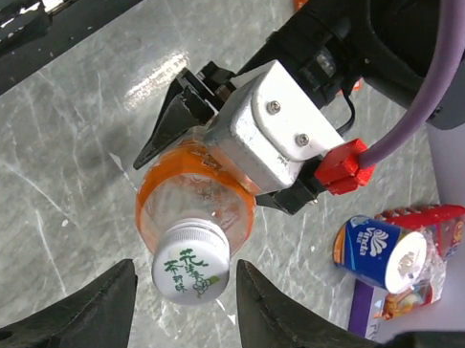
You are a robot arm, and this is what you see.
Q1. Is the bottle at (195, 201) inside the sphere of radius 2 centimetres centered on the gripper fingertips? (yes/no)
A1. no

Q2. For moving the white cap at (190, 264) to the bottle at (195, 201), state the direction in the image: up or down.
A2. up

